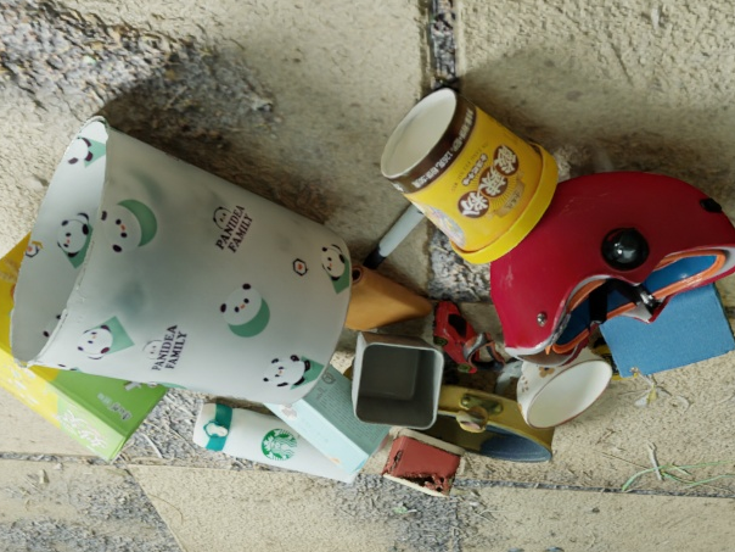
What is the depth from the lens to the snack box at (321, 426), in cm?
129.8
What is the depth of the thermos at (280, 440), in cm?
150.4
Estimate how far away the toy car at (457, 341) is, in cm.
125.9
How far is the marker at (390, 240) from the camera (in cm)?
111.8
